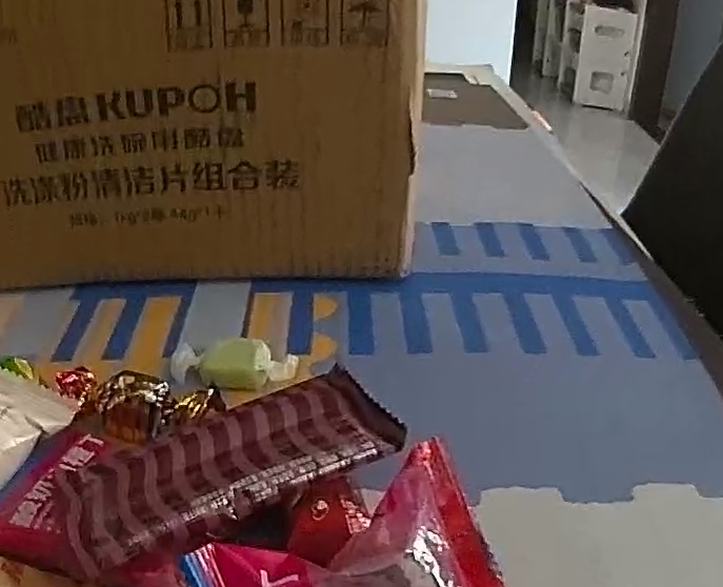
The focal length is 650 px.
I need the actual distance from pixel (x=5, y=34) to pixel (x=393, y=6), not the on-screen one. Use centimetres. 15.1 centimetres
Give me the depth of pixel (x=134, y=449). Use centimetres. 17.7 centimetres
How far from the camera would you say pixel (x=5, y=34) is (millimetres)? 221 millimetres
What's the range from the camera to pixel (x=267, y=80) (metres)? 0.240 metres
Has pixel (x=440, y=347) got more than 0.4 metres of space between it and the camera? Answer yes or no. No
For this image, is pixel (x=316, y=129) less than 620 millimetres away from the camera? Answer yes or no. Yes
